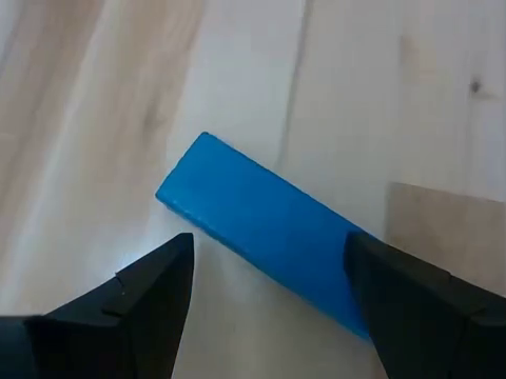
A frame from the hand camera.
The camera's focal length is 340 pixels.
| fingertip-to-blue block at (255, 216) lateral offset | 4 mm to the left |
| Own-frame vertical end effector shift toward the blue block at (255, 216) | Up |
